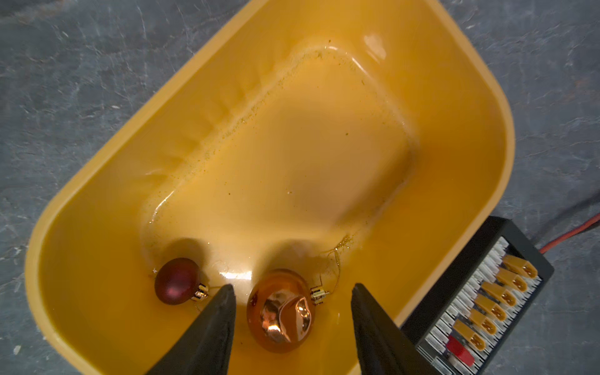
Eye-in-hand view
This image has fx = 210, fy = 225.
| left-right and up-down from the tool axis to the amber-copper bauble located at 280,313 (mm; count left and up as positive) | [+10, -40] |
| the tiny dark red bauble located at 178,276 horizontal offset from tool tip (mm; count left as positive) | +79 |
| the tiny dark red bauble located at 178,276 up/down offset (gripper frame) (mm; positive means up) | -28 |
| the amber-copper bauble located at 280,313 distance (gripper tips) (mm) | 46 |
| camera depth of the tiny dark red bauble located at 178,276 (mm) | 140 |
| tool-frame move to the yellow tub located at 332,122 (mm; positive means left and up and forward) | [-29, +51, +114] |
